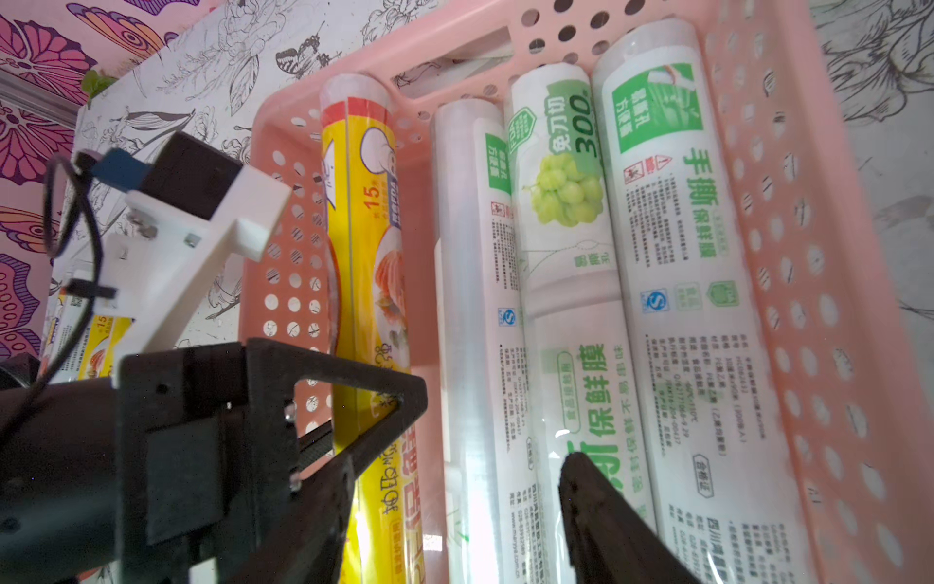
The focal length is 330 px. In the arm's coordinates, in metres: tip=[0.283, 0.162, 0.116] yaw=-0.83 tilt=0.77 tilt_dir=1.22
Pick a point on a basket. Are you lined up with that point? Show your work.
Basket: at (848, 386)
Spot straight below the gripper: (518, 430)
Offset right in the image: about 0.104 m
Offset up in the image: about 0.024 m
Image right, in the arm's axes = (cos(yaw), sin(yaw)) = (cos(-0.83), sin(-0.83)) = (0.675, -0.738)
Image up, in the arm's axes = (-sin(yaw), cos(yaw)) = (0.738, 0.675)
Move = offset right * image right + offset up * image up = 0.104 * (0.675, -0.738) + 0.024 * (0.738, 0.675) = (0.088, -0.061) m
Target = tip + move = (0.283, 0.162) + (0.088, -0.061) = (0.371, 0.101) m
Length of the move = sqrt(0.088^2 + (-0.061)^2) = 0.107 m
Lined up (within 0.02 m)? 0.107 >= 0.02, so no
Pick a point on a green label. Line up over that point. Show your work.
Green label: at (656, 108)
Spot straight below the gripper: (518, 430)
Offset right in the image: about 0.068 m
Offset up in the image: about 0.130 m
Image right, in the arm's axes = (cos(yaw), sin(yaw)) = (cos(-0.83), sin(-0.83)) = (0.675, -0.738)
Image up, in the arm's axes = (-sin(yaw), cos(yaw)) = (0.738, 0.675)
Move = offset right * image right + offset up * image up = 0.068 * (0.675, -0.738) + 0.130 * (0.738, 0.675) = (0.142, 0.038) m
Target = tip + move = (0.283, 0.162) + (0.142, 0.038) = (0.425, 0.200) m
Length of the move = sqrt(0.142^2 + 0.038^2) = 0.147 m
Lined up to begin with (within 0.02 m)? 0.147 >= 0.02, so no
